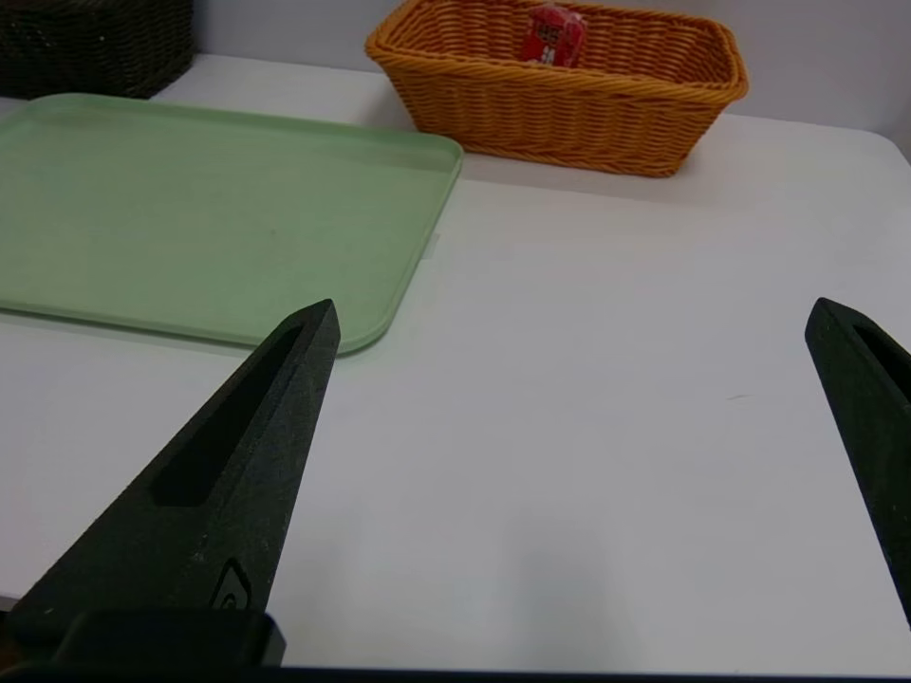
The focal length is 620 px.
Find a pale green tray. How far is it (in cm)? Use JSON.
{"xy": [173, 219], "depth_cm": 42.1}
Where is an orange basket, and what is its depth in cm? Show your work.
Pixel: (615, 115)
Opposite edges: (381, 66), (731, 101)
Size in the image = √((731 − 381)² + (101 − 66)²) = 352 px
Actual size ≈ 26.0 cm
Distance from the camera = focal length × actual size ÷ size in the image = 620 × 26.0 ÷ 352 = 45.8 cm
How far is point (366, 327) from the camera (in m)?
0.36
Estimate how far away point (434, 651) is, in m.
0.23
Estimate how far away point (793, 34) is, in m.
0.58
